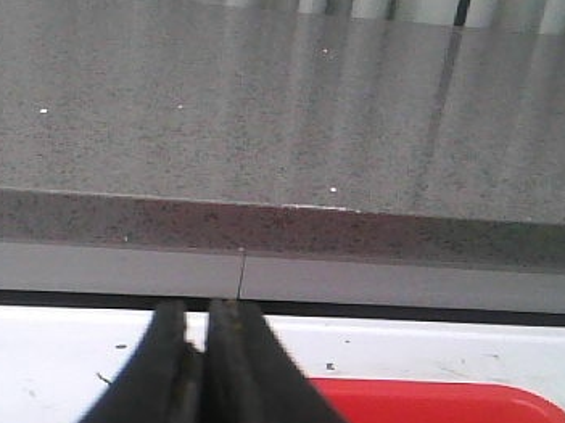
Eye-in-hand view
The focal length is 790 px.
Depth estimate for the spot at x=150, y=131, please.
About 658 millimeters from the camera.
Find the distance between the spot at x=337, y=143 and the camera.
It's about 695 millimeters away.
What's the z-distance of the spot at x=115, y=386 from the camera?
94 millimeters, roughly.
